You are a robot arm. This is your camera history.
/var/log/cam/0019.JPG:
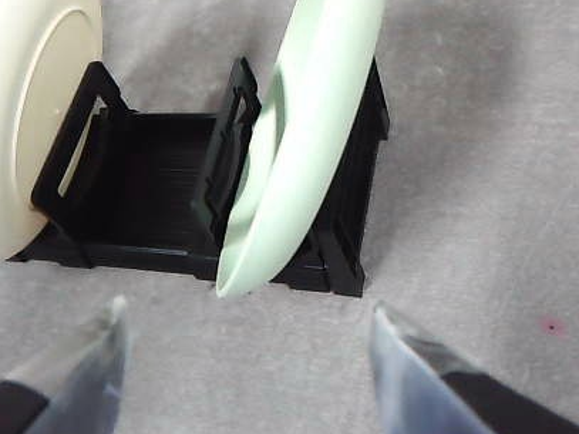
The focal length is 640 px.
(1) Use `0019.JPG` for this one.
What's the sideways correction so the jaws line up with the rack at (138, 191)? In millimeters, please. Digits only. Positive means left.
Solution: 75
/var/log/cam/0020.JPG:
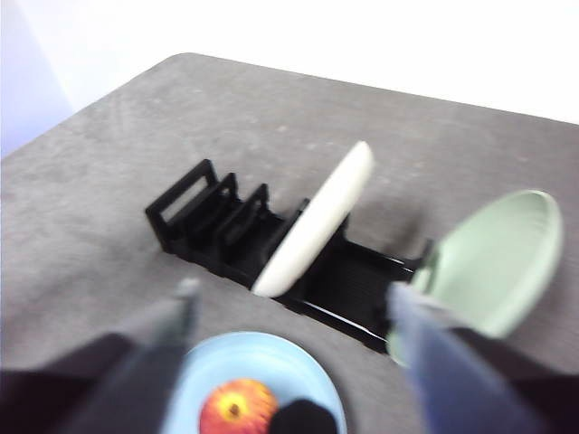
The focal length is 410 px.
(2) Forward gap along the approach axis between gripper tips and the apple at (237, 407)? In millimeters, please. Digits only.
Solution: 144
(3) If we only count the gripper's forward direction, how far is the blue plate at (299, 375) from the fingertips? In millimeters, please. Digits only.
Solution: 212
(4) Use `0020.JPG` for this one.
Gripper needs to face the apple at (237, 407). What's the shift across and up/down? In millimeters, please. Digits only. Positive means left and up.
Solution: 49, -199
